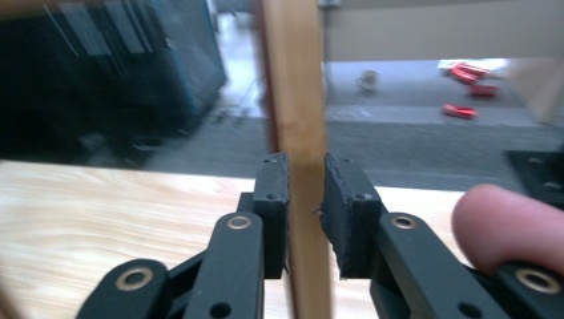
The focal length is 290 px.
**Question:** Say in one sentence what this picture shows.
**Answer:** A black two-jaw gripper is closed around an upright wooden strip above a pale wood-grain surface.

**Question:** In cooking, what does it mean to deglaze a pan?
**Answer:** Loosening browned bits with liquid

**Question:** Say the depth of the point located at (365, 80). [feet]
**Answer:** 6.1 ft

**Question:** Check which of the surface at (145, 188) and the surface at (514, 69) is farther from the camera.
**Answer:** the surface at (514, 69)

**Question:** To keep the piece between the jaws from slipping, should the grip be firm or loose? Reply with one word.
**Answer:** Firm

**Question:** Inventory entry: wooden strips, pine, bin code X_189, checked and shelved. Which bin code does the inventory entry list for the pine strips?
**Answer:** The bin code listed is X_189.

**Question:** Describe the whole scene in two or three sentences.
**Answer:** In the foreground, black gripper jaws hold a strip of wood over a light wood-grain surface, with a fingertip visible at the right. Behind them is a blurry grey floor with a few red objects on it, and a dark, glossy panel stands at the left.

